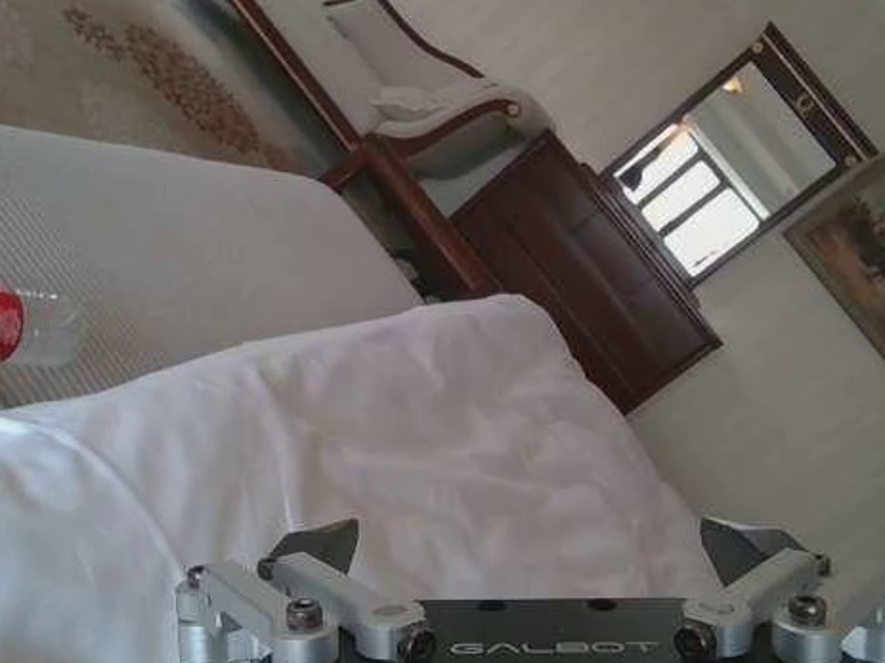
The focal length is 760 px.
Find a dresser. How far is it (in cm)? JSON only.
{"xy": [561, 241], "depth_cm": 324.6}
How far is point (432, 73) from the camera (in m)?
3.580
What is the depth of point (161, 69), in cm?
257.2
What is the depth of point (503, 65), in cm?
362.7
